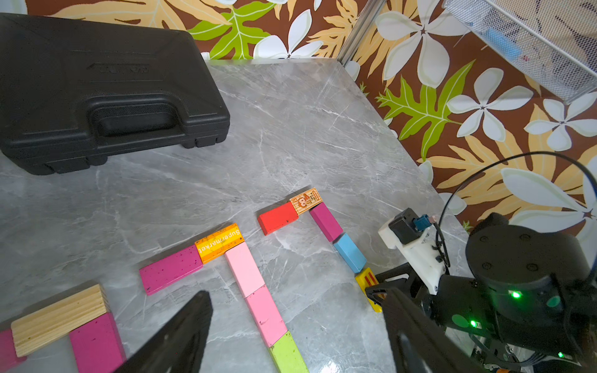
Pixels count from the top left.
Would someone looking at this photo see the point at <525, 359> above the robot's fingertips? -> No
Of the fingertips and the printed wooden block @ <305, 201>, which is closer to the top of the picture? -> The printed wooden block @ <305, 201>
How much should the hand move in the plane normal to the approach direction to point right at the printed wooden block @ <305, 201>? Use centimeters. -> Right: 1.5cm, then down: 10.1cm
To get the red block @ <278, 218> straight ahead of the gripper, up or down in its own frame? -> Down
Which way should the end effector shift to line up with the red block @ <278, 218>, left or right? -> Left
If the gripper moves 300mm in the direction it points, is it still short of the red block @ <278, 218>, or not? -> No
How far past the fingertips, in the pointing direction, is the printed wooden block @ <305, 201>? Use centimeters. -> 25.0cm
